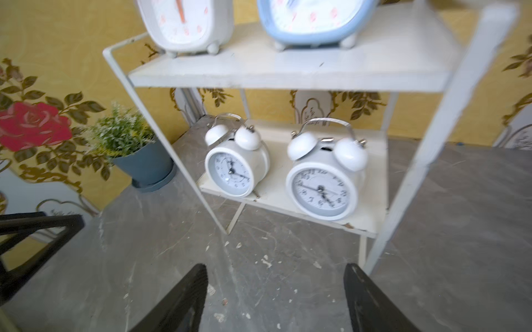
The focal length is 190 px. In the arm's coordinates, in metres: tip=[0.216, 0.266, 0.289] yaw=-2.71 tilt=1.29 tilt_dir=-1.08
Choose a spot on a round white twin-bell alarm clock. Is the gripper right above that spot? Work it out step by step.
Round white twin-bell alarm clock: pixel (325, 176)
Going straight down, the gripper lands: below the image
Gap right in the image ~ 0.048 m
Gap up in the image ~ 0.104 m
Image right, in the arm's axes = (cos(yaw), sin(yaw)) = (cos(-2.71), sin(-2.71)) = (-0.908, -0.418)
Image up, in the arm's axes = (-sin(yaw), cos(yaw)) = (0.418, -0.908)
Move = gap right * image right + gap up * image up = 0.048 * (-0.908, -0.418) + 0.104 * (0.418, -0.908) = (0.000, -0.114) m
Goal = tip + move = (0.216, 0.266) + (0.000, -0.114) = (0.216, 0.152) m
Distance to move = sqrt(0.000**2 + (-0.114)**2) = 0.114 m
Lined up (within 0.02 m)? 0.114 >= 0.02, so no
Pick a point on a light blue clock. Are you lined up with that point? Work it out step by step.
Light blue clock: pixel (298, 22)
Going straight down, the gripper lands: below the image
Gap right in the image ~ 0.032 m
Gap up in the image ~ 0.144 m
Image right, in the arm's axes = (cos(yaw), sin(yaw)) = (cos(-2.71), sin(-2.71)) = (-0.908, -0.418)
Image up, in the arm's axes = (-sin(yaw), cos(yaw)) = (0.418, -0.908)
Move = gap right * image right + gap up * image up = 0.032 * (-0.908, -0.418) + 0.144 * (0.418, -0.908) = (0.031, -0.144) m
Goal = tip + move = (0.216, 0.266) + (0.031, -0.144) = (0.247, 0.122) m
Distance to move = sqrt(0.031**2 + (-0.144)**2) = 0.147 m
Lined up (within 0.02 m)? 0.147 >= 0.02, so no
